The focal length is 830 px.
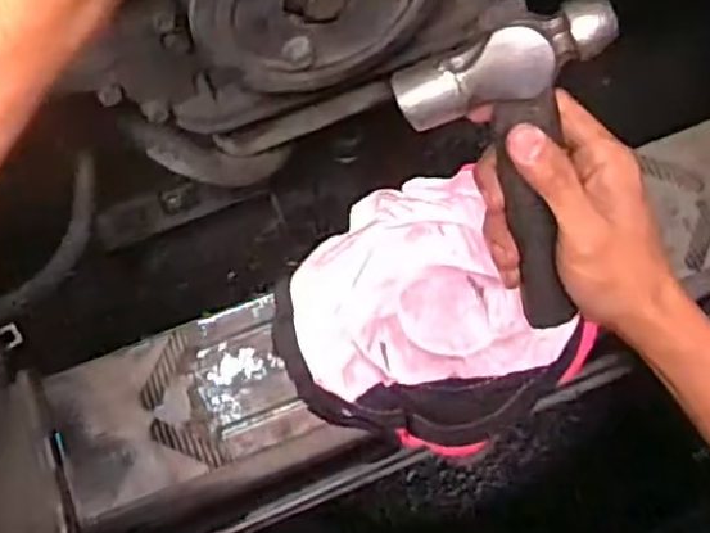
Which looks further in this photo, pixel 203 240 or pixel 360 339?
pixel 203 240

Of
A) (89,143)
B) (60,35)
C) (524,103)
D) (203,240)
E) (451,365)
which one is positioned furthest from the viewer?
(203,240)

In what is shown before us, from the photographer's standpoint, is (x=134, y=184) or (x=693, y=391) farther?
(x=134, y=184)

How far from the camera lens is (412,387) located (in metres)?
0.471

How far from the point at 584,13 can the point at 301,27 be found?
0.596 ft

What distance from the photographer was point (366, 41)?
0.517 m

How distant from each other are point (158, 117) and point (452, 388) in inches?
10.53

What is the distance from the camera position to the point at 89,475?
488 mm

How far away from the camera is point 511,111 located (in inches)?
16.33

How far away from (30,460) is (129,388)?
0.067 meters

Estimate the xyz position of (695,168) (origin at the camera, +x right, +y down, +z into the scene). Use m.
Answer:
(0.217, -0.062, 0.520)

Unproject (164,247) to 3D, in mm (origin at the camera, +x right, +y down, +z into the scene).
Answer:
(-233, -24, 1032)

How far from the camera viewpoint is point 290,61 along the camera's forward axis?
50.9 centimetres

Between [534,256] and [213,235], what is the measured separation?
2.180 feet

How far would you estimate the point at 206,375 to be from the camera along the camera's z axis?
501mm

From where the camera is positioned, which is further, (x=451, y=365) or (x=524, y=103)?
(x=451, y=365)

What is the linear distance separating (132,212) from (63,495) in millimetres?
452

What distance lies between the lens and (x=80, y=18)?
222 mm

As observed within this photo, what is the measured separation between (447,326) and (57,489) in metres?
0.241

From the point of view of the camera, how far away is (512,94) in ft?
1.339

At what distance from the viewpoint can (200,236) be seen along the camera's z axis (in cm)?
104.5

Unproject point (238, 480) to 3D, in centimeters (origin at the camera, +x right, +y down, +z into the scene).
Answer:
(-6.8, 12.5, 49.2)

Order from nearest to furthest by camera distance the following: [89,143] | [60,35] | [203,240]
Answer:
1. [60,35]
2. [89,143]
3. [203,240]
